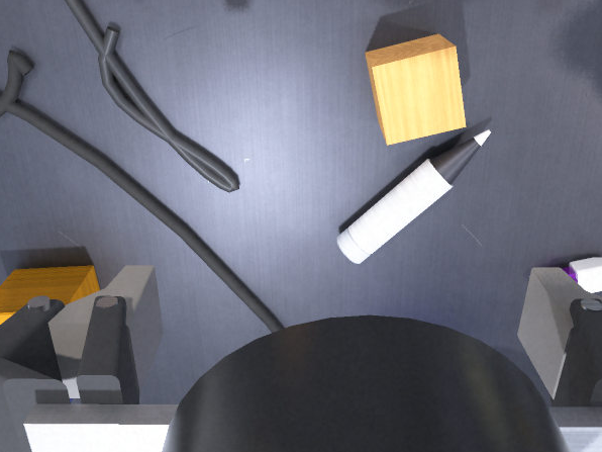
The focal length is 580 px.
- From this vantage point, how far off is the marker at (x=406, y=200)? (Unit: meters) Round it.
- 0.28 m
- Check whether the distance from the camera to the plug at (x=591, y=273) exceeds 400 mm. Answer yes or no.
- No
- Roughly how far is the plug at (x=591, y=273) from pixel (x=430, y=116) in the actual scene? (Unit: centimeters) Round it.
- 13 cm
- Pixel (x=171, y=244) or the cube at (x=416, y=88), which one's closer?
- The cube at (x=416, y=88)
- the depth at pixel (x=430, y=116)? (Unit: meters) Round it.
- 0.24 m
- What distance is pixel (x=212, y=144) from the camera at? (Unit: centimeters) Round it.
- 29 cm
